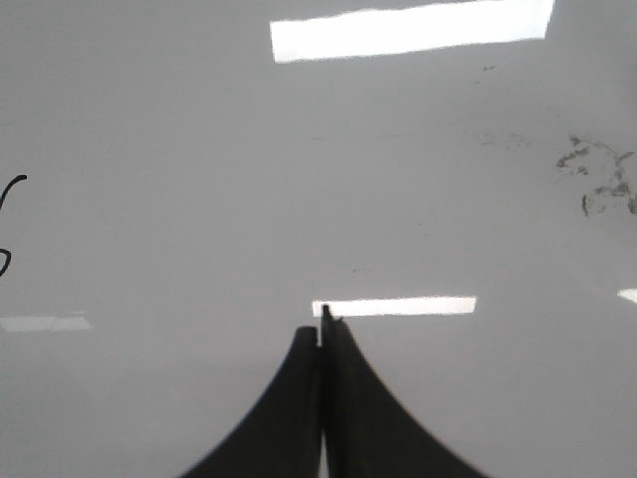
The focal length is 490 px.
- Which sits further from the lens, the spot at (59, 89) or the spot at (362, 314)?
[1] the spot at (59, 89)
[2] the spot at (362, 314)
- 1
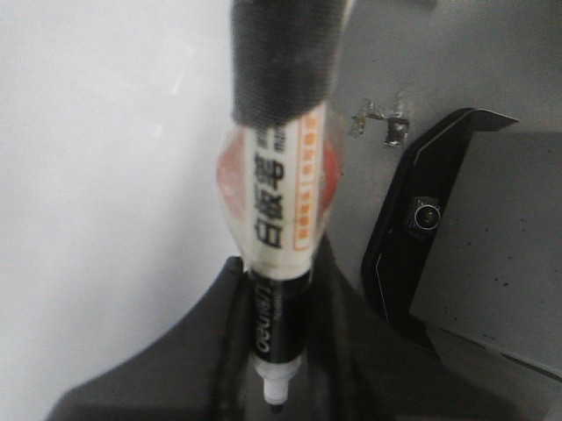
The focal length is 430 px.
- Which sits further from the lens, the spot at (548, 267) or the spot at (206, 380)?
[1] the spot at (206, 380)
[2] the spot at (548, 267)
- 2
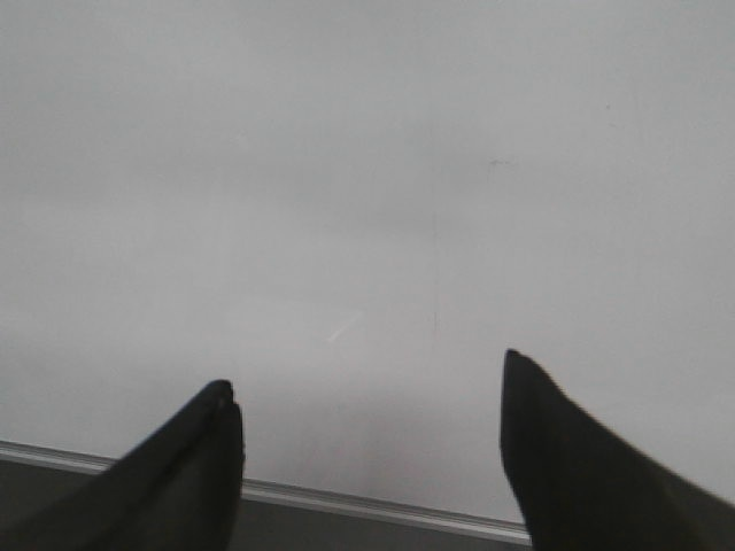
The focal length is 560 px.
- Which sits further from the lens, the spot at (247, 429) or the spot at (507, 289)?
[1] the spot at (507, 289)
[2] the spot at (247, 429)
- 2
